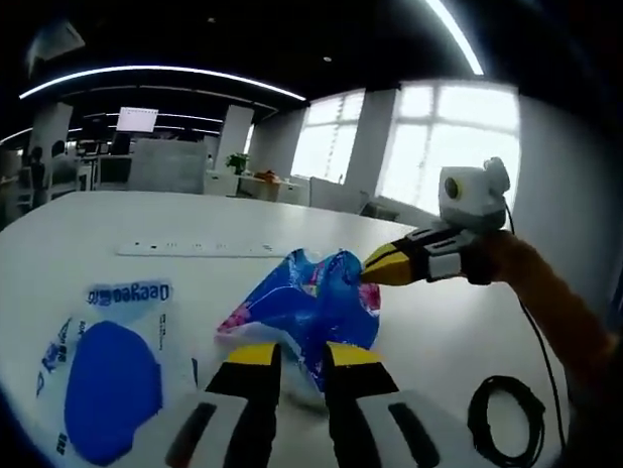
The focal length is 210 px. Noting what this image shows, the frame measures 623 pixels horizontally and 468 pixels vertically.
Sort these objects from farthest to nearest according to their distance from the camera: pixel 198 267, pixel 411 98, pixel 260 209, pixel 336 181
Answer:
1. pixel 336 181
2. pixel 411 98
3. pixel 260 209
4. pixel 198 267

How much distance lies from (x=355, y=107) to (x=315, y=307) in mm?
3777

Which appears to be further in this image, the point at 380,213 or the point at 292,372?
the point at 380,213

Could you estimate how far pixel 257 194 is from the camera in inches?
137.39

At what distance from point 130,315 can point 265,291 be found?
0.397 feet

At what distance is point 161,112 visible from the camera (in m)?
3.576

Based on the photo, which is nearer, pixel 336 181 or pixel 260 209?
pixel 260 209

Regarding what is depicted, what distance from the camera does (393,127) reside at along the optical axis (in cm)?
247.7

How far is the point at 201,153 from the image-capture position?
1.063m

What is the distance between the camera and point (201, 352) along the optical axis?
0.440 ft

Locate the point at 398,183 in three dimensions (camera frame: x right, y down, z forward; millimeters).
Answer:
(1071, -634, 2437)

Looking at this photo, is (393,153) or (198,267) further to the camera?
(393,153)

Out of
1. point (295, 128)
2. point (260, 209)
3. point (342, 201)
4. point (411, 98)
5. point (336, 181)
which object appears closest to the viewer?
point (260, 209)

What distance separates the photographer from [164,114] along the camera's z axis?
12.052 ft

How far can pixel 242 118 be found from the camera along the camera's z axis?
496.7 cm

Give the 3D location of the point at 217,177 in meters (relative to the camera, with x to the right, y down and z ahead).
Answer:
(-1.390, -0.857, 2.887)

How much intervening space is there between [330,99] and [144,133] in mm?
3415

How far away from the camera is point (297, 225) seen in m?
0.629

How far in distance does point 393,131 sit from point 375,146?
346 mm

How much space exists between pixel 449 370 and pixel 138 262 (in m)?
0.400

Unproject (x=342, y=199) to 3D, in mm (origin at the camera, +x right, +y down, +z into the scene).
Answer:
(238, -271, 1642)

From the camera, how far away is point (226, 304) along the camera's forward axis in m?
0.205

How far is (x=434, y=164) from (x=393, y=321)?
2351 mm
